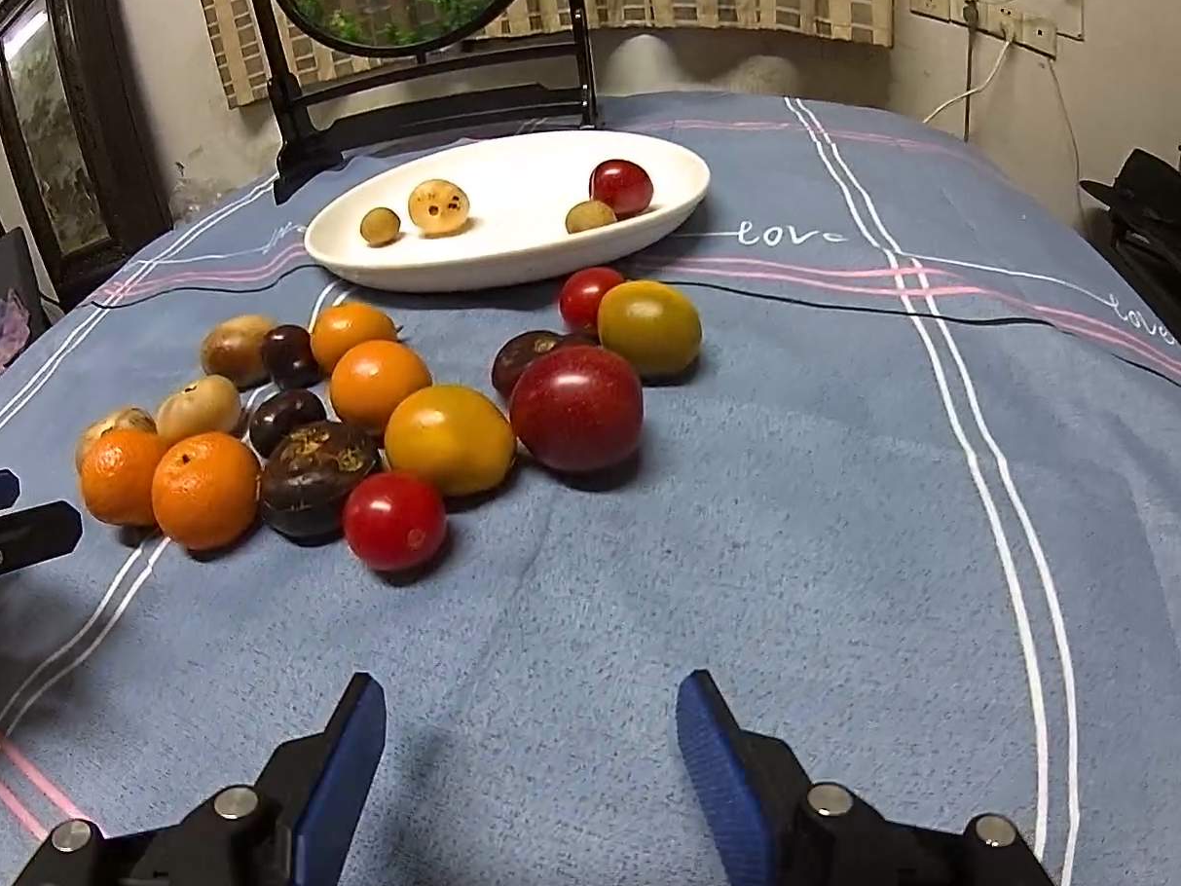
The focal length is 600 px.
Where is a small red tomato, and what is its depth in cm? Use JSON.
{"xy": [395, 521], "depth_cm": 16.2}
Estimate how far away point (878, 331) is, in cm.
22.6
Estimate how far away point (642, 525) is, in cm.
17.6
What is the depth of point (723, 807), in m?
0.086
